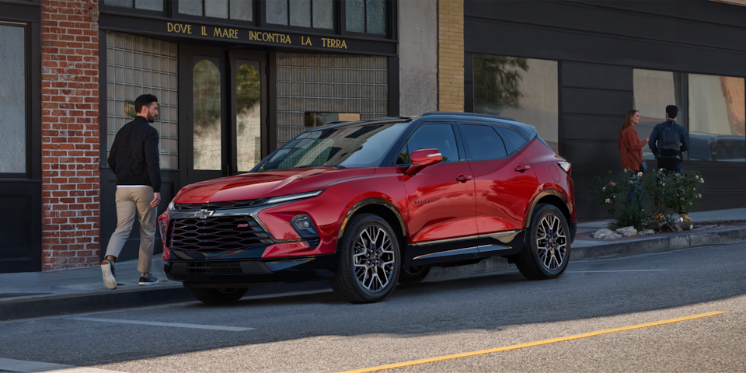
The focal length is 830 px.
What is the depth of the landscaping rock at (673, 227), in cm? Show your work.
Edge pixels: (661, 229), (682, 229)
Actual size ≈ 34.9 cm
Apparent size = 682 − 661 = 21 px
Distance from the camera = focal length × actual size ÷ apparent size = 830 × 34.9 ÷ 21 = 1379.4 cm
